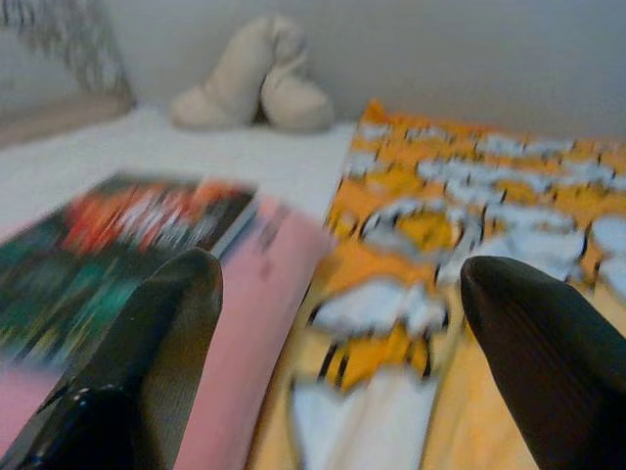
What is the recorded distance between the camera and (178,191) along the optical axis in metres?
0.337

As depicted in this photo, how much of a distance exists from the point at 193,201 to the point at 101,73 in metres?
1.168

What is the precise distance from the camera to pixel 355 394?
30.2 cm

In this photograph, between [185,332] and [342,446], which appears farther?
[342,446]

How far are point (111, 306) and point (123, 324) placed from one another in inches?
6.98

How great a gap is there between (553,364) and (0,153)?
1066mm

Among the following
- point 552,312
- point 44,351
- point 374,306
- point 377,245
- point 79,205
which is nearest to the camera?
point 552,312

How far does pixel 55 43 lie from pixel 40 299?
1.146 m

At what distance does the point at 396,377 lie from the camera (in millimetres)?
302

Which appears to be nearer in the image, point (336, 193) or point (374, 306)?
point (374, 306)

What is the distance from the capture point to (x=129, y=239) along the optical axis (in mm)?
277

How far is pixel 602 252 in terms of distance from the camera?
20.00 inches

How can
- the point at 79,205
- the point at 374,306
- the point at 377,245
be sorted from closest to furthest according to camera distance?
1. the point at 79,205
2. the point at 374,306
3. the point at 377,245

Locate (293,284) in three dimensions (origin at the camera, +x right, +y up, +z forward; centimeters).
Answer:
(-1.4, -4.2, 32.1)

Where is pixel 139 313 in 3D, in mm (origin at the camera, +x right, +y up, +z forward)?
(-30, -14, 69)

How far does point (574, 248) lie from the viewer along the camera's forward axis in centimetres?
51.5

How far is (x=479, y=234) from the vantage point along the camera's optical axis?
54.7 centimetres

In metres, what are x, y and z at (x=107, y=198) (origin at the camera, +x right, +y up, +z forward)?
(-0.170, 0.028, 0.327)

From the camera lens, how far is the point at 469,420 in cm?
28.3

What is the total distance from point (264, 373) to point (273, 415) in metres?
0.037

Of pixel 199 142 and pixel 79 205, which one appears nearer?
pixel 79 205

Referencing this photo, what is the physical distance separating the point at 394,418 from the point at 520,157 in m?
0.814

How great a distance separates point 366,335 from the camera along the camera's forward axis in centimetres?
36.2
